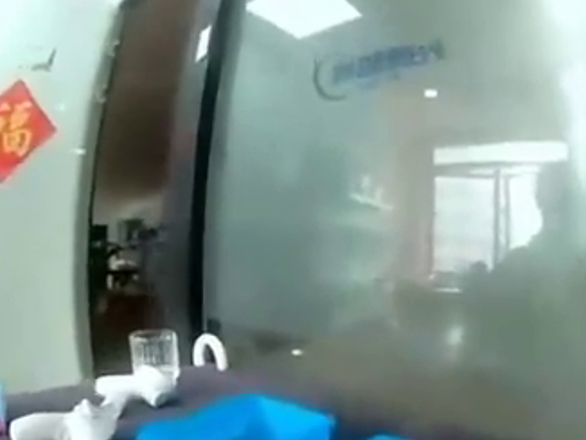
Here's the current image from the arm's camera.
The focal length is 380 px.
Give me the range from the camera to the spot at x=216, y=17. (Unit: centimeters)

87 centimeters or so.

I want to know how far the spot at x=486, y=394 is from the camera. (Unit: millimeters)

I'd estimate 405 millimeters.

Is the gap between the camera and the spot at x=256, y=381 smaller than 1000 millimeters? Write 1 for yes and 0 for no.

1

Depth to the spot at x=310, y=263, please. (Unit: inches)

Approximately 25 inches.

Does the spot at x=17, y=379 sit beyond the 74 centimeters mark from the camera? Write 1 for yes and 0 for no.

1

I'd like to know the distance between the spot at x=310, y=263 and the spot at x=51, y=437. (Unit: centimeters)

47 centimeters or so.

